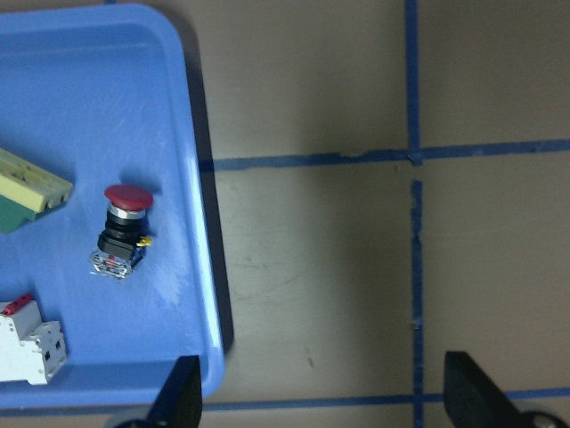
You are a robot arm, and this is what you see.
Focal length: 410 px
* **viewer distance to point <477, 219> (centimetres):** 36
* **point <154, 65> depth (centimetres):** 34
* **point <154, 65> distance from point <142, 58> (centimetres):** 1
* **camera-to-point <128, 130> distance (centimetres):** 35
